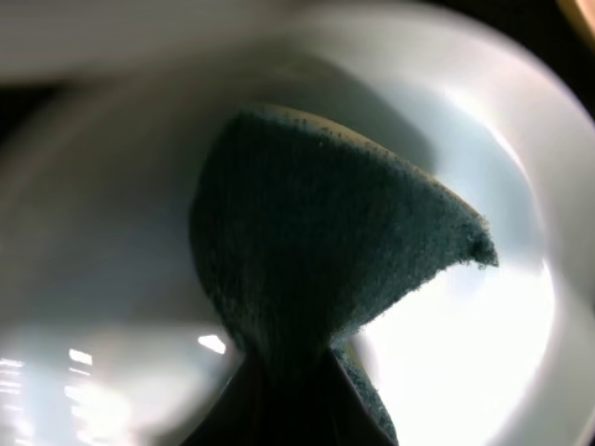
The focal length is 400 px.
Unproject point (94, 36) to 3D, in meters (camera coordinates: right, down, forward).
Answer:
(-0.041, -0.038, 0.080)

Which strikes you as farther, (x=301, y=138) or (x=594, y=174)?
(x=594, y=174)

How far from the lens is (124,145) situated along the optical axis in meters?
0.088

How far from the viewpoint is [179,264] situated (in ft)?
0.324

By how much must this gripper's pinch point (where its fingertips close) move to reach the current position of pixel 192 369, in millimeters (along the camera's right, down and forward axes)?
(-26, 6, 13)

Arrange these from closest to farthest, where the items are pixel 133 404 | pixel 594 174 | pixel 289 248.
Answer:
pixel 289 248 < pixel 133 404 < pixel 594 174

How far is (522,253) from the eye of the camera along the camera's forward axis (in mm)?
131

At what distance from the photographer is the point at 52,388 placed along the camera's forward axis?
3.90 inches

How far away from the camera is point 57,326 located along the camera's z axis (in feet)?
0.312

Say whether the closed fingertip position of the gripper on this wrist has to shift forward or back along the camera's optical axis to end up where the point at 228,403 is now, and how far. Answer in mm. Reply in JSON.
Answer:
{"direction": "back", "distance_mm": 30}

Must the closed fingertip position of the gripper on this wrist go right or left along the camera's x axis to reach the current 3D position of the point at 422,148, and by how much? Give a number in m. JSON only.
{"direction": "right", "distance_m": 0.036}

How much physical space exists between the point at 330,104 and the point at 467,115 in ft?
0.132

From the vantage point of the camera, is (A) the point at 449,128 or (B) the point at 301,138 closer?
(B) the point at 301,138

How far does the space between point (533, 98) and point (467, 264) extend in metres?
0.051

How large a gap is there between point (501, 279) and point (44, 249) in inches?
5.16

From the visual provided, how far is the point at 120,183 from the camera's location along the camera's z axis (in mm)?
91

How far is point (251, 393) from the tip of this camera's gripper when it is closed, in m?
0.027

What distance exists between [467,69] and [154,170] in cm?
8.4

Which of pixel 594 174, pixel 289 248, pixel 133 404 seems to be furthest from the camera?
pixel 594 174

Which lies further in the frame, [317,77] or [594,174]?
[594,174]

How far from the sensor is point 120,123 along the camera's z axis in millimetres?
86

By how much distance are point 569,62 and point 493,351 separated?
0.312ft

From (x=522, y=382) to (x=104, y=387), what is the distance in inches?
5.60

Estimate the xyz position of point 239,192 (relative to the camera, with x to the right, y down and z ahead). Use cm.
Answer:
(-1.3, -0.7, 9.0)

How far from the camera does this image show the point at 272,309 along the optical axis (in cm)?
8.3

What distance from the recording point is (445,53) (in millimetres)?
103

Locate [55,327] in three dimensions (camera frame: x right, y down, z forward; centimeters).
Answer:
(-5.8, 2.5, 9.5)
